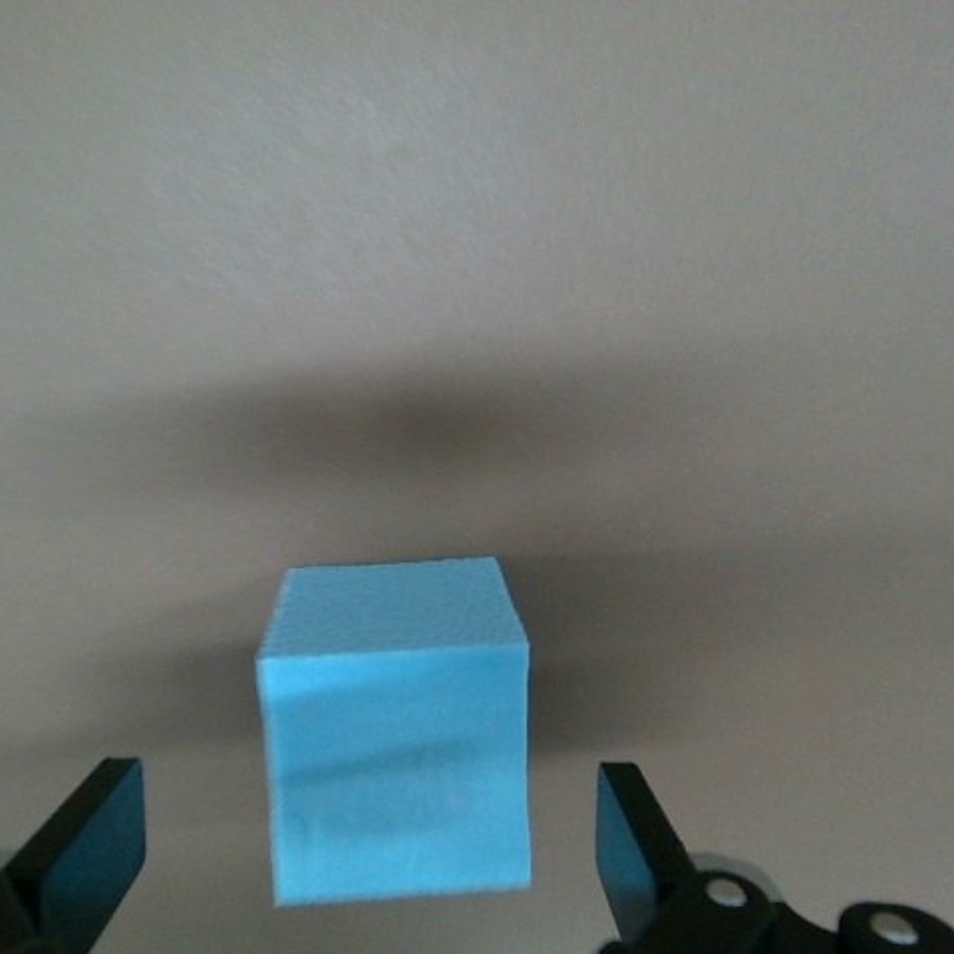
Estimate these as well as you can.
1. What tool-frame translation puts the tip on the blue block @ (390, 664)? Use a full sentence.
Relative to the jaws and in their own frame, the blue block is 3 millimeters right, 22 millimeters up and 8 millimeters forward.
